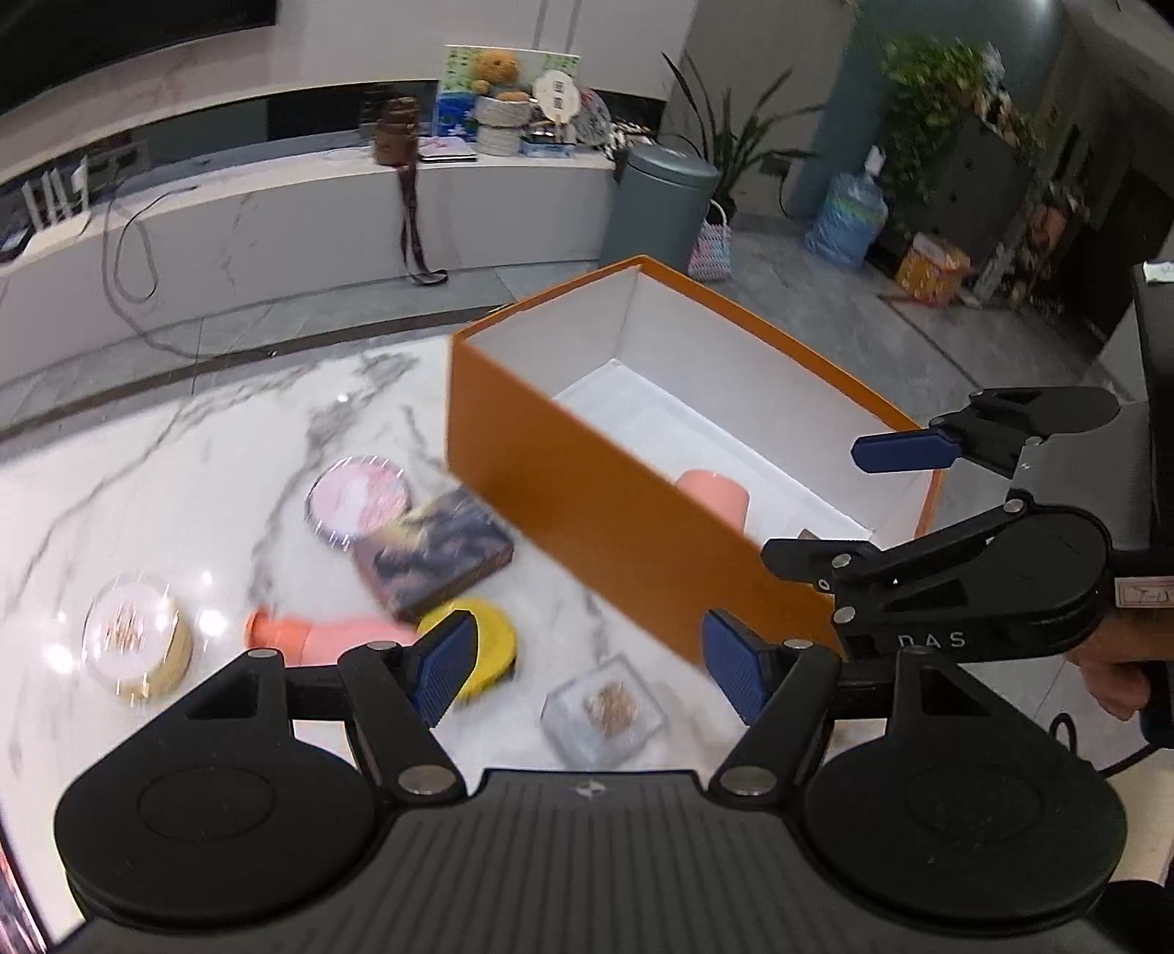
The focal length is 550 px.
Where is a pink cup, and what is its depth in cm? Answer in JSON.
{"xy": [715, 485], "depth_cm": 34.9}
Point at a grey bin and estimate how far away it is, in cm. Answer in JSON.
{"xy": [666, 187], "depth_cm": 119.3}
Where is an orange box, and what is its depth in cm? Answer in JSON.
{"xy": [588, 392], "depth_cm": 47.2}
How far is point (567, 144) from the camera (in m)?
1.308
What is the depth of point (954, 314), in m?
2.193
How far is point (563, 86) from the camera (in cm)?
122.4
